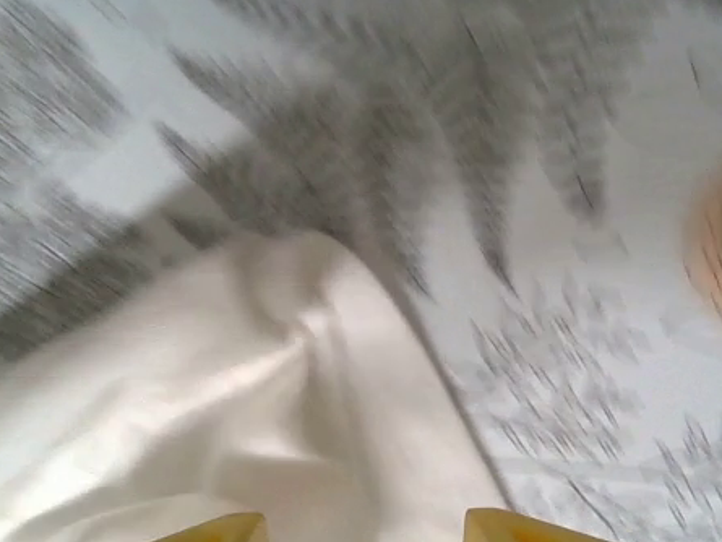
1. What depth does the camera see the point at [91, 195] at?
The camera is 16.3 centimeters from the point at [91, 195].
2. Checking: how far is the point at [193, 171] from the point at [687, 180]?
About 10.9 centimeters, straight-line.
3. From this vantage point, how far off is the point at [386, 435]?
14.7 centimeters, roughly.
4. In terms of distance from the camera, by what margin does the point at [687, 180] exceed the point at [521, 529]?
by 4.5 centimeters
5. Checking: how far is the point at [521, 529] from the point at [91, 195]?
approx 13.3 centimeters
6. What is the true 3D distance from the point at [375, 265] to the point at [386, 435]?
Straight line: 4.0 centimeters.
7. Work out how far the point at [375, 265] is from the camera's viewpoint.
14.5 centimeters or so.
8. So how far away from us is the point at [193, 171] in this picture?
Its depth is about 15.4 centimeters.
